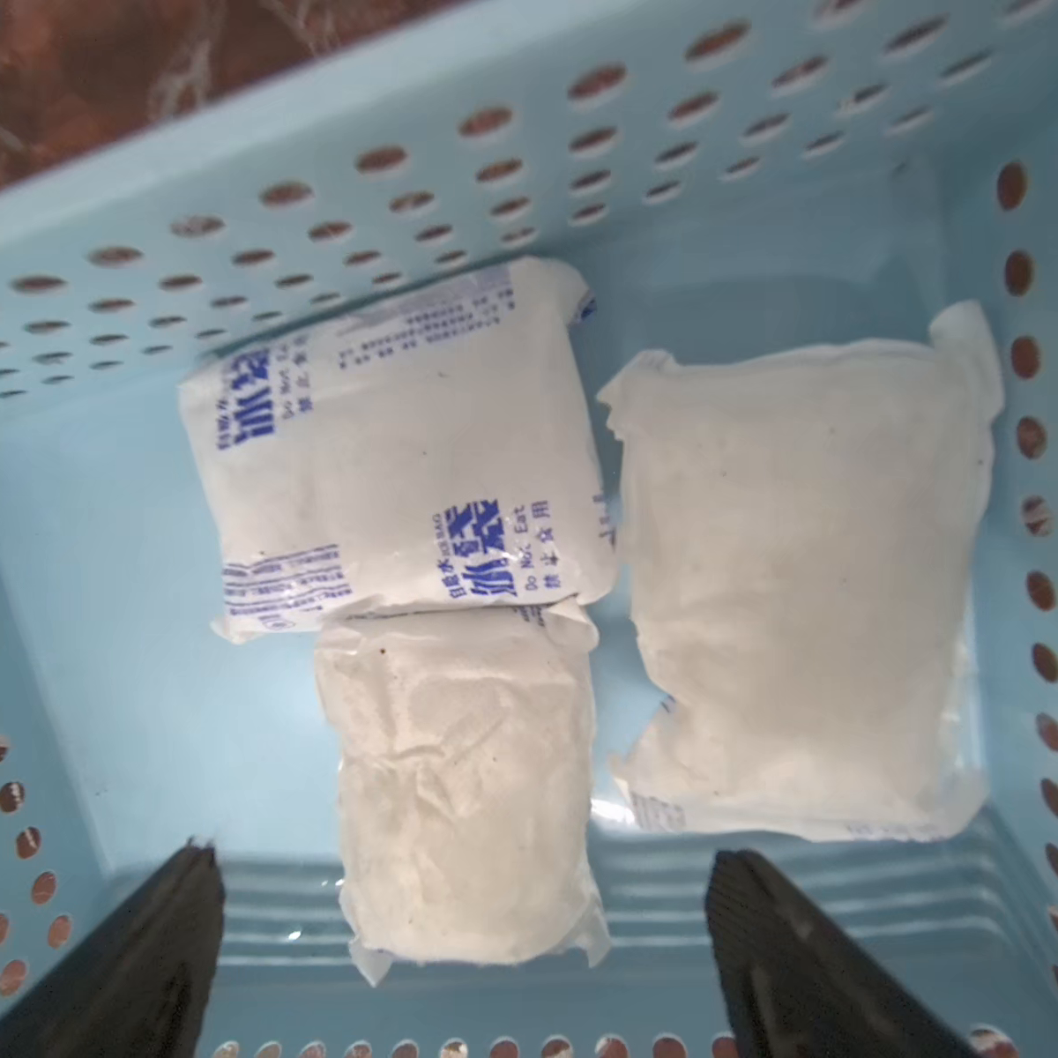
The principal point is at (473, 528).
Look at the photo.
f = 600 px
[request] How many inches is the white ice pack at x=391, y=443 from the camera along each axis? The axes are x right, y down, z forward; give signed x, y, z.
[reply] (-0.6, -0.7, 5.0)
